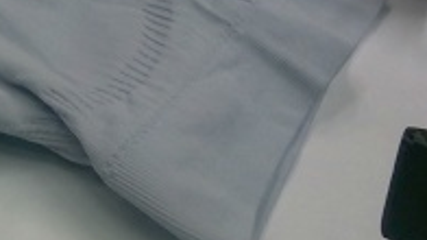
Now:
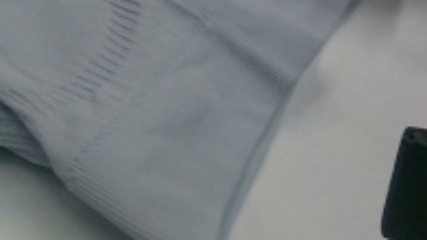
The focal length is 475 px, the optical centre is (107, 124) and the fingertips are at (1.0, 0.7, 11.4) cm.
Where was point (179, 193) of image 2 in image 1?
[214, 190]
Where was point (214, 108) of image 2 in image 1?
[246, 110]
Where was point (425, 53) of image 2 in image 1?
out of view
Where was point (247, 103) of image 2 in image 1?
[278, 106]
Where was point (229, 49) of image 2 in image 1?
[261, 54]
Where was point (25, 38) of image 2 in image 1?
[62, 42]
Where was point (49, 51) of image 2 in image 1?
[85, 55]
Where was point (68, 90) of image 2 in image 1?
[105, 91]
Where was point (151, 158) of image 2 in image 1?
[186, 156]
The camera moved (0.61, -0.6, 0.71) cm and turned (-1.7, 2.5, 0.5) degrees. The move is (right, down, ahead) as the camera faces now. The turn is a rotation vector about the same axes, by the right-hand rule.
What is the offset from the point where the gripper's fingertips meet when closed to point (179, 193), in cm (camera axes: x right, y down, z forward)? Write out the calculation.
Match in image 1: (214, 190)
Lens distortion: small
Corrected for the turn = (214, 190) rotated by (1.7, -2.5, -0.5) degrees = (193, 174)
Disparity in y = 174 − 193 = -19 px
Pixels from centre = 174 − 124 = 50 px
Depth = (focal length × move down − pixels from centre × move ahead) / disparity = (475 × (-0.6) − 50 × 0.71) / (-19) = (-285 − 35.5) / (-19) = -320.5 / (-19) = 16.9 cm
Right of the camera = (x − centre x) × depth / focal length = (179 − 107) × 16.9 / 475 = 2.6 cm
Down from the camera = (y − centre y) × depth / focal length = (193 − 124) × 16.9 / 475 = 2.5 cm
Offset = (right, down, depth) − fingertips = (2.6, 2.5, 16.9) − (1.0, 0.7, 11.4) = (1.6, 1.8, 5.5) cm
Would closing now pinch that exact spot? no
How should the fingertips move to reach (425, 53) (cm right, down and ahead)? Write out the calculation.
Match in image 1: out of view, so can't triangulate
Depth ≈ 29.5 cm
Right of the camera ≈ 20.0 cm
Down from the camera ≈ -4.5 cm
Offset = (right, down, depth) − fingertips = (20.0, -4.5, 29.5) − (1.0, 0.7, 11.4) = (19.0, -5.2, 18.1) cm
Would closing now pinch that exact spot? no
